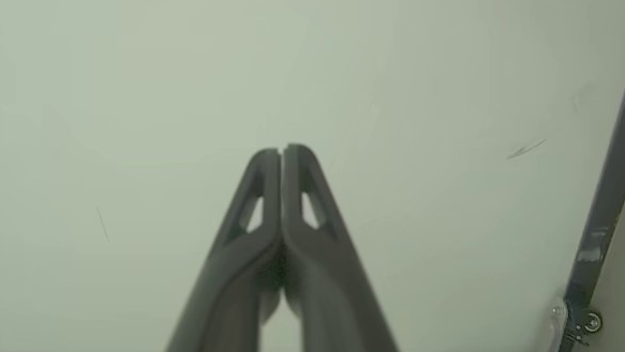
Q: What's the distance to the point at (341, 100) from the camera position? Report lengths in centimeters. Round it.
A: About 80 cm.
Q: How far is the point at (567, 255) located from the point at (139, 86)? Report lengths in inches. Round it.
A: About 31 in.
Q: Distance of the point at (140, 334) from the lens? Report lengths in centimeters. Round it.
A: About 102 cm.
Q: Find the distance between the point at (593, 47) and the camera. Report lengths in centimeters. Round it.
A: About 78 cm.
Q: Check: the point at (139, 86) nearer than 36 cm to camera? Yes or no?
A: No.
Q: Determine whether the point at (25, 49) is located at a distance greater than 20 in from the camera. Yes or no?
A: Yes.
